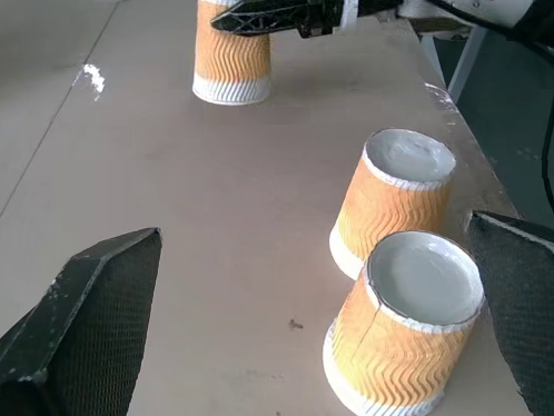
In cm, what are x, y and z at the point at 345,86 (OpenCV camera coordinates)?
(7.1, -12.6, 45.7)

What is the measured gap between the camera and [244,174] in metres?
0.358

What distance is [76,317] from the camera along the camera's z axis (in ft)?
0.208

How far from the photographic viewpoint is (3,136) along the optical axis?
0.381 metres

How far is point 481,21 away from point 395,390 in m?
0.302

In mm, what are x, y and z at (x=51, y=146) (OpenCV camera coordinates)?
(-192, -53, 375)

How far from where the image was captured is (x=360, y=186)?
259mm

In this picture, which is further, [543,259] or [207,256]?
[207,256]

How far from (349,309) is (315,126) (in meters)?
0.227

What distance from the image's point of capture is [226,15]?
36.1cm

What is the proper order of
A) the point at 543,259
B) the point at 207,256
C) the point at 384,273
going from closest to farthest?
the point at 543,259 → the point at 384,273 → the point at 207,256

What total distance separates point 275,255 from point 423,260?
4.63 inches

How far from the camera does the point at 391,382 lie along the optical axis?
20.8cm

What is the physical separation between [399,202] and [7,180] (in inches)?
11.64

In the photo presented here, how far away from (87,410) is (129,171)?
1.019ft

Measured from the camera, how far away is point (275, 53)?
500 mm

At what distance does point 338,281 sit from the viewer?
0.287 metres

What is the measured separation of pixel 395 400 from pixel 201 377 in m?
0.102

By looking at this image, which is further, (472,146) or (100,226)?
(472,146)

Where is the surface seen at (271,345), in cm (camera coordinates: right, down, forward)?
(-0.3, 8.0, 25.4)

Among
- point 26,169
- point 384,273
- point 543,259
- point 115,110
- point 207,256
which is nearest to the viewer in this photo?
point 543,259

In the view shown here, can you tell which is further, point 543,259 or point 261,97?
point 261,97

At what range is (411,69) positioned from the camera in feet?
1.595
